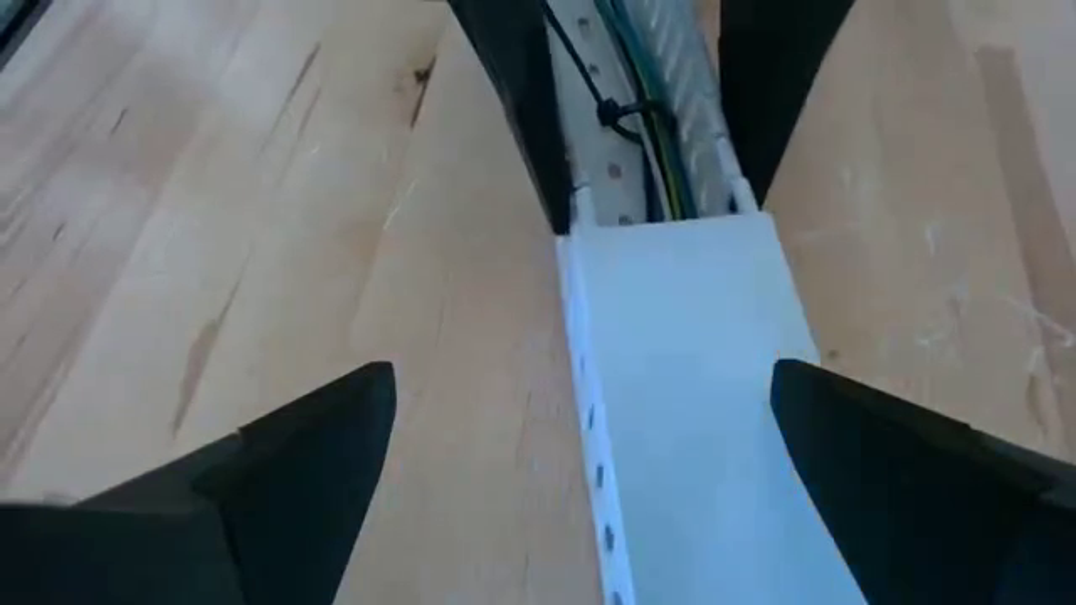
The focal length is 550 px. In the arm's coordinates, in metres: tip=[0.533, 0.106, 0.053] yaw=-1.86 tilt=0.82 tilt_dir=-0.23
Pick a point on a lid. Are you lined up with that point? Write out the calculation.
Lid: pixel (690, 387)
Where the gripper would land, going straight down: (589, 407)
Error right in the image: about 0.022 m
Error up in the image: about 0.004 m
Image right, in the arm's axes = (cos(yaw), sin(yaw)) = (cos(-1.86), sin(-1.86)) = (-0.285, -0.958)
Image up, in the arm's axes = (-sin(yaw), cos(yaw)) = (0.958, -0.285)
Move = error right * image right + error up * image up = 0.022 * (-0.285, -0.958) + 0.004 * (0.958, -0.285) = (-0.002, -0.022) m
Goal = tip + move = (0.533, 0.106) + (-0.002, -0.022) = (0.531, 0.084) m
Distance to move = sqrt((-0.002)^2 + (-0.022)^2) = 0.022 m
Lined up (within 0.02 m)? 0.022 >= 0.02, so no
